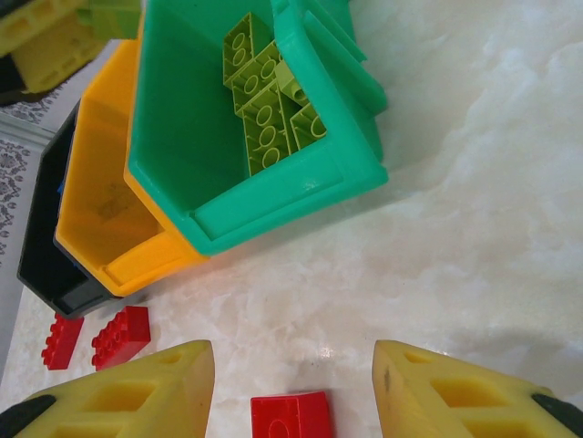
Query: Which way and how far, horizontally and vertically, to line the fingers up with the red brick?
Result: 0.0 cm to the left, 7.2 cm down
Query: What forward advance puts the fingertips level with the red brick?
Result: roughly 3.4 cm
